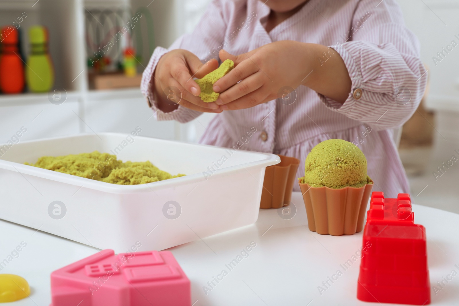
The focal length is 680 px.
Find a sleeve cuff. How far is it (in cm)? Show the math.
Location: (354, 81)
Endpoints: (340, 112), (347, 50)
Apparent size = √((347 − 340)² + (112 − 50)²) = 62 px
Real size ≈ 6.9 cm
Depth = focal length × real size / apparent size = 680 × 6.9 / 62 = 75.7 cm
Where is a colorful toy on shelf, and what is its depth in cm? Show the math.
Location: (39, 61)
Endpoints: (38, 25), (41, 91)
Apparent size = √((41 − 38)² + (91 − 25)²) = 66 px
Real size ≈ 14.4 cm
Depth = focal length × real size / apparent size = 680 × 14.4 / 66 = 148.4 cm
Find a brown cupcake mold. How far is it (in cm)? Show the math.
Location: (336, 208)
Endpoints: (305, 207), (366, 209)
Apparent size = √((366 − 305)² + (209 − 207)²) = 61 px
Real size ≈ 5.9 cm
Depth = focal length × real size / apparent size = 680 × 5.9 / 61 = 65.8 cm
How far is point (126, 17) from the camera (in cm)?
173.8
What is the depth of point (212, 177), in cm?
62.4
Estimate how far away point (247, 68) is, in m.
0.695
